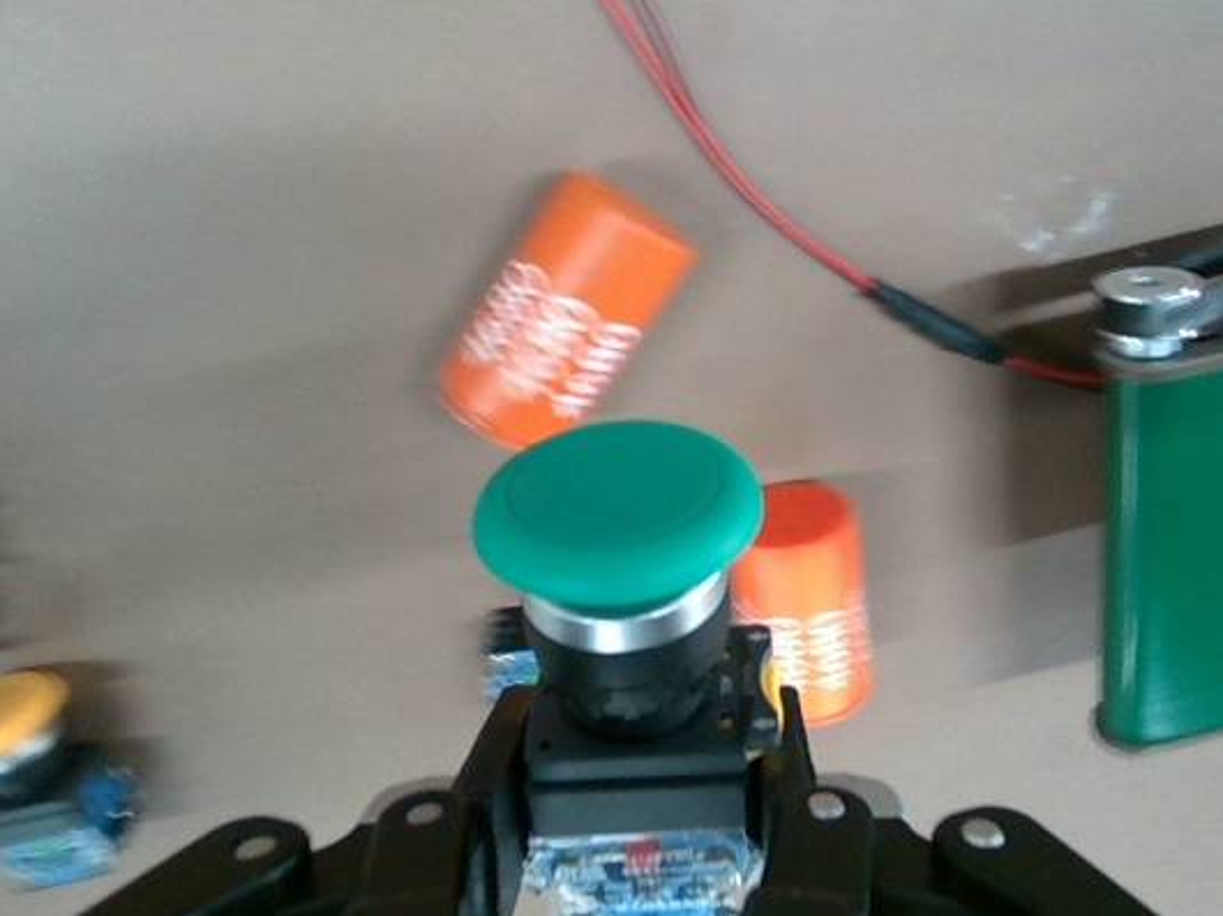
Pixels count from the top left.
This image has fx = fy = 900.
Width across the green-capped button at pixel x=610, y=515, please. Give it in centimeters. The green-capped button at pixel x=610, y=515: about 3.9 centimeters.
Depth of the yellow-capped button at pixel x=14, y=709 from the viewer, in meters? About 0.309 meters.
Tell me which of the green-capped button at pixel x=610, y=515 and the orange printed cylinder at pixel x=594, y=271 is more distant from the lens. The farther one is the orange printed cylinder.
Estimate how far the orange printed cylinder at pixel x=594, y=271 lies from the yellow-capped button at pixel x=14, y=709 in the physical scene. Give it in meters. The distance is about 0.259 meters.
